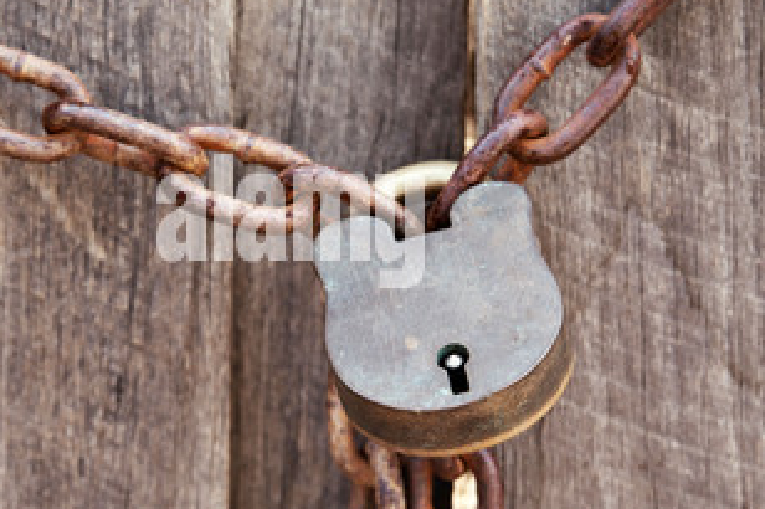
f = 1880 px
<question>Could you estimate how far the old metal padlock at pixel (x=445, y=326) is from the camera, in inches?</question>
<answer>Depth: 29.4in.</answer>
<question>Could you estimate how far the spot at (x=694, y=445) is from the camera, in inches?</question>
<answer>Depth: 34.0in.</answer>
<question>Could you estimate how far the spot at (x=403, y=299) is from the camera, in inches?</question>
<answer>Depth: 29.7in.</answer>
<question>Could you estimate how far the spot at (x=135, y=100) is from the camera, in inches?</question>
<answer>Depth: 33.0in.</answer>
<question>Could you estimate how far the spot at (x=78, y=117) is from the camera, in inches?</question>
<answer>Depth: 30.4in.</answer>
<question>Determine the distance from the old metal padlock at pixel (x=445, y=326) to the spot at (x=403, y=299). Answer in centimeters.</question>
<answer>Around 2.1cm, point to point.</answer>
